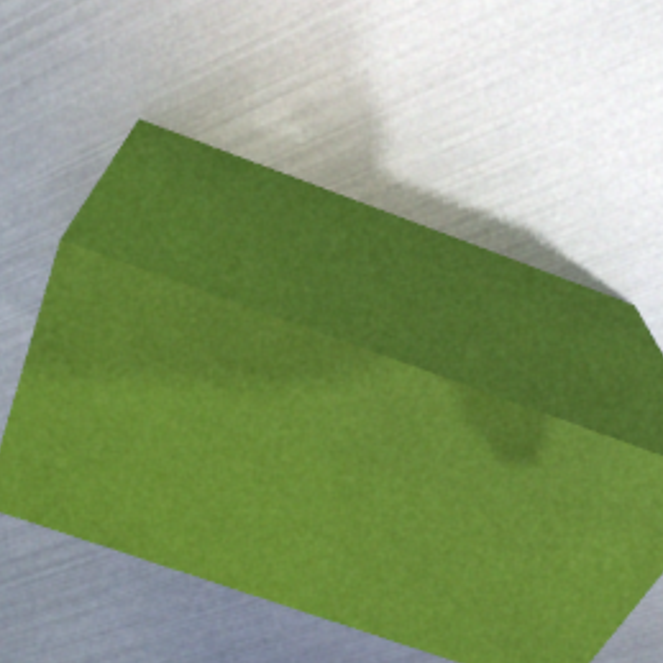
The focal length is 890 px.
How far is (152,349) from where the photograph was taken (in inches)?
5.32

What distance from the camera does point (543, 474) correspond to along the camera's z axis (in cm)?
14.6

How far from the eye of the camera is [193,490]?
0.150 metres

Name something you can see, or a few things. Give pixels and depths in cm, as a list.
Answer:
- block (351, 415): 14.1 cm

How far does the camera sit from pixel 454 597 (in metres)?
0.161

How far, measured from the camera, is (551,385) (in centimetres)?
14.8
